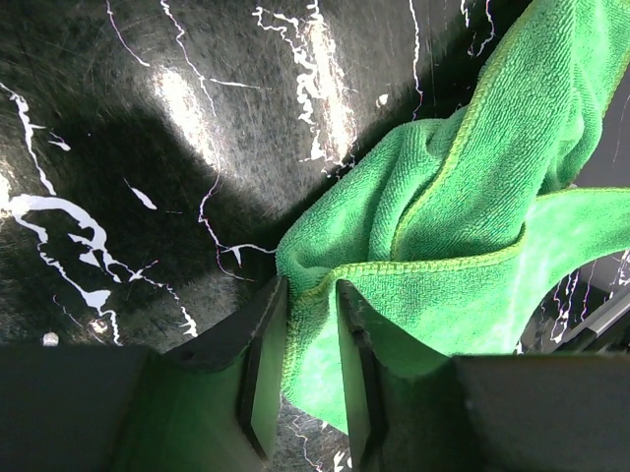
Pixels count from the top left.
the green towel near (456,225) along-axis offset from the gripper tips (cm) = 3.3
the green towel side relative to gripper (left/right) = right
